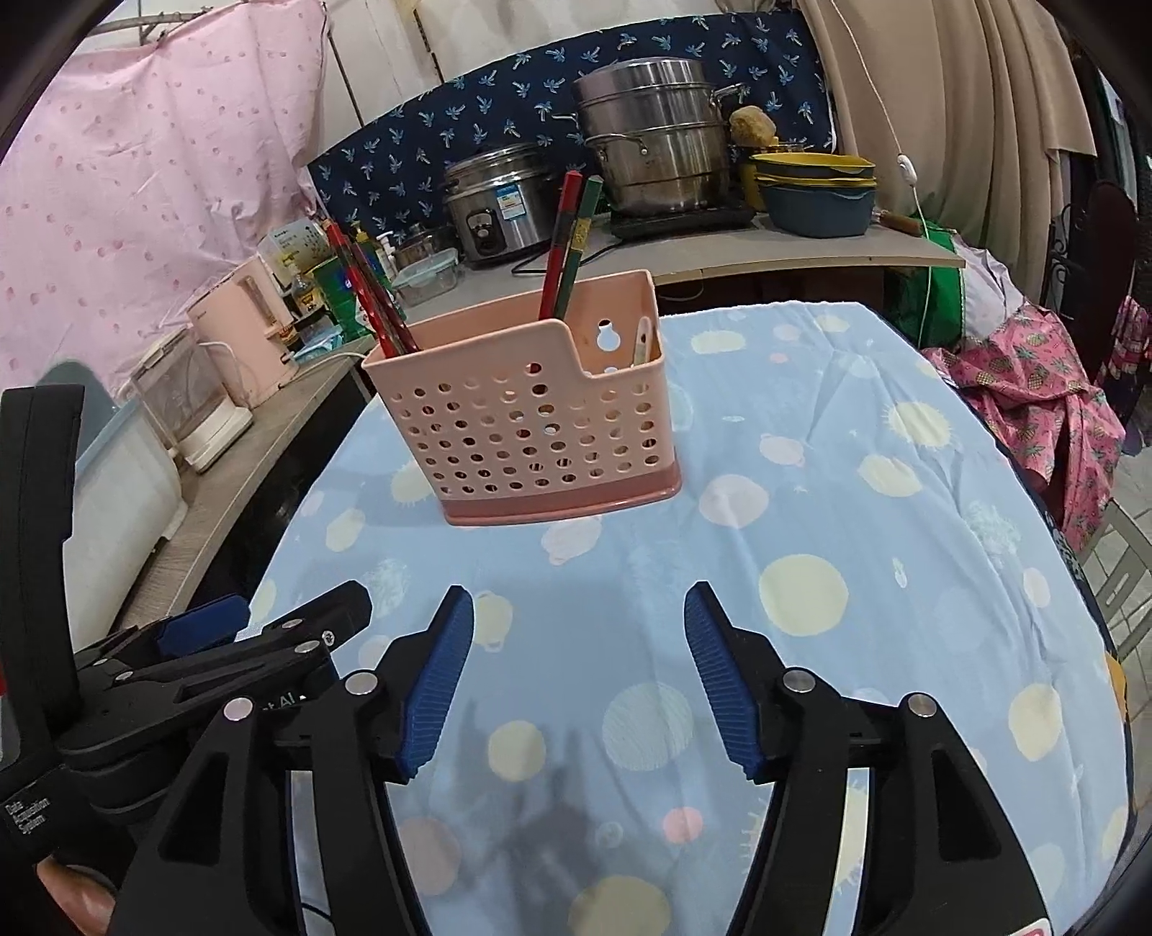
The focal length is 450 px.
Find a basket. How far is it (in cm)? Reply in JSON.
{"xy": [525, 420], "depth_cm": 27.0}
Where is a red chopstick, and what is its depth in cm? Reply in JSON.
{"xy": [566, 216], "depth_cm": 18.8}
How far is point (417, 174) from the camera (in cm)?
96.8
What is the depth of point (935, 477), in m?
0.250
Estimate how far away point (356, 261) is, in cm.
25.8
